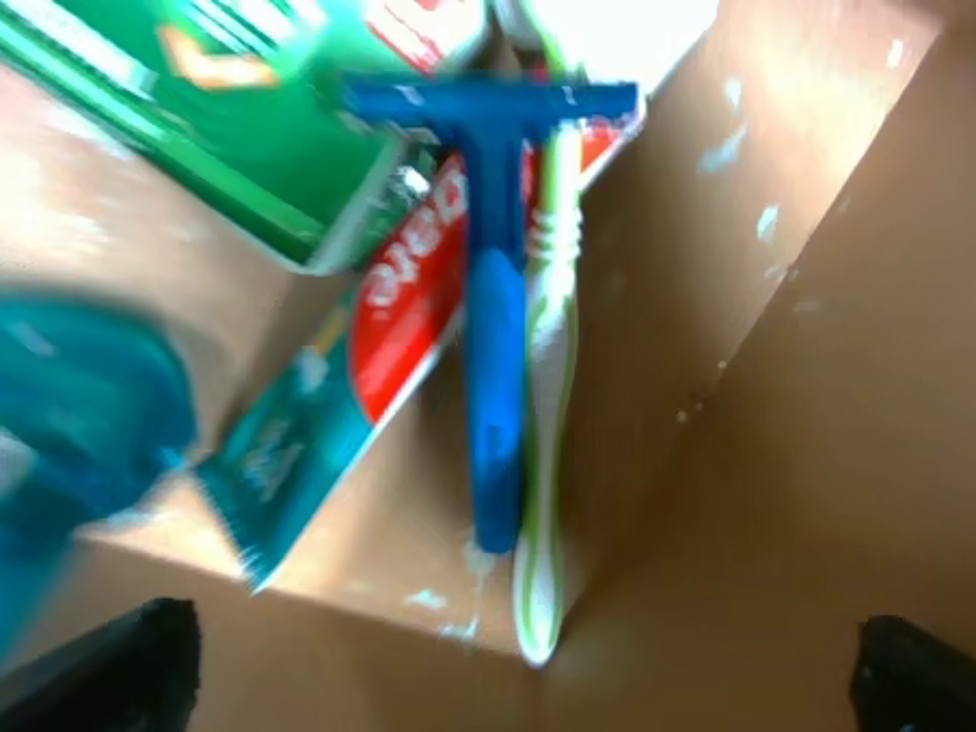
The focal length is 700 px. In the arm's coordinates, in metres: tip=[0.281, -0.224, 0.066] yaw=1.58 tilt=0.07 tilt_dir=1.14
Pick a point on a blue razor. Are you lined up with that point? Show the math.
Blue razor: pixel (486, 115)
Going straight down, the gripper lands at: (506, 464)
Error right in the image ≈ -0.002 m
Error up in the image ≈ 0.062 m
Image right, in the arm's axes = (cos(yaw), sin(yaw)) = (cos(1.58), sin(1.58)) = (-0.009, 1.000)
Image up, in the arm's axes = (-sin(yaw), cos(yaw)) = (-1.000, -0.009)
Move = error right * image right + error up * image up = -0.002 * (-0.009, 1.000) + 0.062 * (-1.000, -0.009) = (-0.062, -0.003) m
Goal = tip + move = (0.281, -0.224) + (-0.062, -0.003) = (0.219, -0.227) m
Distance to move = sqrt((-0.062)^2 + (-0.003)^2) = 0.062 m
Lined up (within 0.02 m)? 0.062 >= 0.02, so no
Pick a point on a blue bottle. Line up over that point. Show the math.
Blue bottle: pixel (16, 417)
Going straight down, the gripper lands at: (506, 464)
Error right in the image ≈ -0.091 m
Error up in the image ≈ 0.009 m
Image right, in the arm's axes = (cos(yaw), sin(yaw)) = (cos(1.58), sin(1.58)) = (-0.009, 1.000)
Image up, in the arm's axes = (-sin(yaw), cos(yaw)) = (-1.000, -0.009)
Move = error right * image right + error up * image up = -0.091 * (-0.009, 1.000) + 0.009 * (-1.000, -0.009) = (-0.008, -0.091) m
Goal = tip + move = (0.281, -0.224) + (-0.008, -0.091) = (0.273, -0.315) m
Distance to move = sqrt((-0.008)^2 + (-0.091)^2) = 0.091 m
Lined up already (within 0.02 m)? 0.091 >= 0.02, so no
